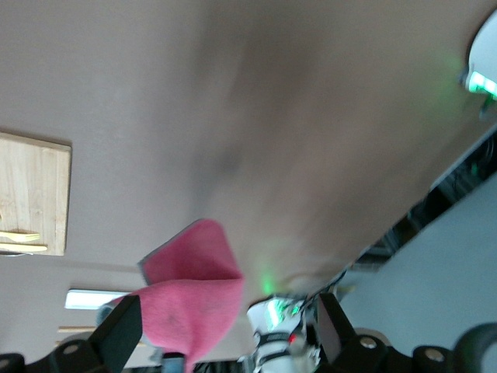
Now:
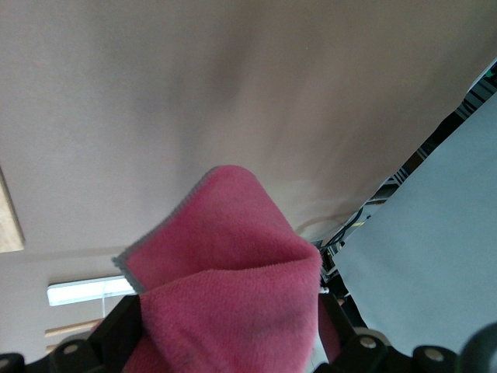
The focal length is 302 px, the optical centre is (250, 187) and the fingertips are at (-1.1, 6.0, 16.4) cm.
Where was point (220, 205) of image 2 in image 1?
[199, 242]
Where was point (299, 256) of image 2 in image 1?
[234, 277]
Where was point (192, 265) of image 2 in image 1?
[178, 274]
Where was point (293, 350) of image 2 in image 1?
[222, 322]
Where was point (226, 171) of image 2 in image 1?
[207, 222]
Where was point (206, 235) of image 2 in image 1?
[188, 258]
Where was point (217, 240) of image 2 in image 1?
[194, 262]
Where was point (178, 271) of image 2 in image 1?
[171, 276]
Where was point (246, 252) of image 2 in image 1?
[208, 272]
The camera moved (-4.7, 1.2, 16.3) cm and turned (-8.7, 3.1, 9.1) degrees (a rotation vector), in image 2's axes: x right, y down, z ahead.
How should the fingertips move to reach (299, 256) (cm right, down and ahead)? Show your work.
Same point in image 1: (234, 277)
Lens distortion: small
Without the rotation = (234, 277) rotated by (8.7, -3.1, -9.1) degrees = (229, 232)
Shift in x = 229 - 299 = -70 px
Pixels from centre = 229 - 250 = -21 px
Depth = (focal length × move right - pixels from centre × move ahead) / shift = (302 × (-4.7) - (-21) × 16.3) / (-70) = (-1419.4 - (-342.3)) / (-70) = -1077.1 / (-70) = 15.4 cm
Right of the camera = (x - centre x) × depth / focal length = (299 - 250) × 15.4 / 302 = 2.5 cm
Down from the camera = (y - centre y) × depth / focal length = (256 - 187) × 15.4 / 302 = 3.5 cm
Offset = (right, down, depth) - fingertips = (2.5, 3.5, 15.4) - (-1.1, 6.0, 16.4) = (3.6, -2.5, -1.0) cm
Between the fingers? no
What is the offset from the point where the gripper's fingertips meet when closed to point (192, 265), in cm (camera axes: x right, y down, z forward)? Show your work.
Same point in image 1: (178, 274)
Lens distortion: small
Without the rotation = (178, 274) rotated by (8.7, -3.1, -9.1) degrees = (174, 238)
Shift in y = 238 - 265 = -27 px
Pixels from centre = 238 - 187 = 51 px
Depth = (focal length × move down - pixels from centre × move ahead) / shift = (302 × 1.2 - 51 × 16.3) / (-27) = (362.4 - 831.3) / (-27) = -468.9 / (-27) = 17.4 cm
Right of the camera = (x - centre x) × depth / focal length = (192 - 250) × 17.4 / 302 = -3.3 cm
Down from the camera = (y - centre y) × depth / focal length = (265 - 187) × 17.4 / 302 = 4.5 cm
Offset = (right, down, depth) - fingertips = (-3.3, 4.5, 17.4) - (-1.1, 6.0, 16.4) = (-2.2, -1.5, 1.0) cm
Between the fingers? maybe
